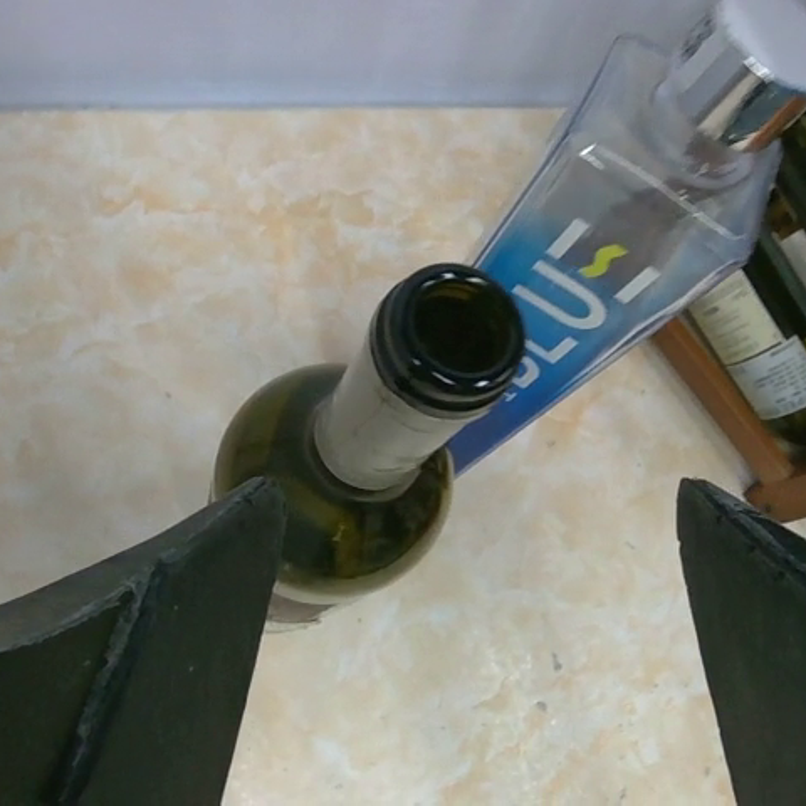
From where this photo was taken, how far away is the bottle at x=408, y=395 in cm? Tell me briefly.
Roughly 13.3cm from the viewpoint.
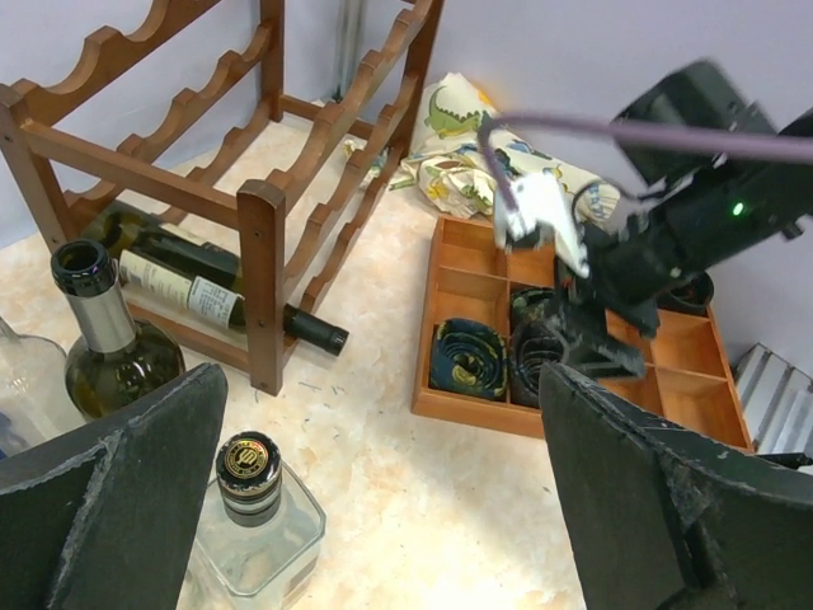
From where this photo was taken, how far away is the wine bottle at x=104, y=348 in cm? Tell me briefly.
Roughly 32.2cm from the viewpoint.
